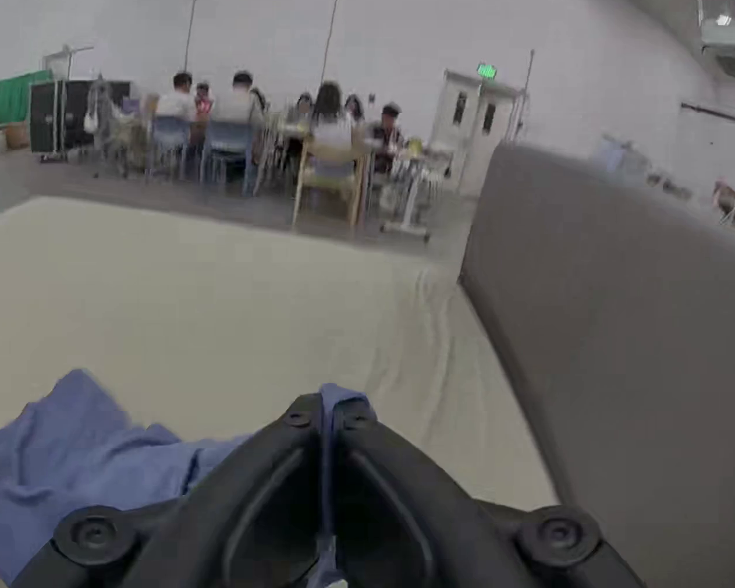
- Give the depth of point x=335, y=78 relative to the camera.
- about 4.74 m
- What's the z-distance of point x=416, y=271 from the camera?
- about 1.20 m
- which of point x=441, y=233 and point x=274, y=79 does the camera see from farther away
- point x=274, y=79
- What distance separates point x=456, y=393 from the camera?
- about 0.69 m
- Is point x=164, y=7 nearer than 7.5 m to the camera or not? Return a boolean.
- true
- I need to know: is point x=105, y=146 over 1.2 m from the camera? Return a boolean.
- true
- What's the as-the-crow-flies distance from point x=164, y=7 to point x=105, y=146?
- about 3.67 m
